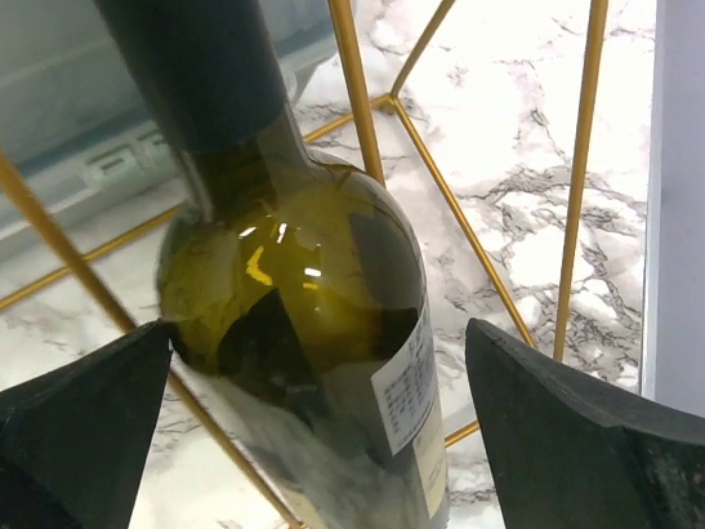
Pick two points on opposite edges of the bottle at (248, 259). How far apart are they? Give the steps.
Physical span ≈ 6.6 cm
Edges: (156, 282), (407, 221)
Span in the image = sqrt((407 - 156)^2 + (282 - 221)^2) = 258 px
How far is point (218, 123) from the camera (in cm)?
9.5
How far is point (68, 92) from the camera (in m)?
0.15
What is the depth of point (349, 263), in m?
0.11
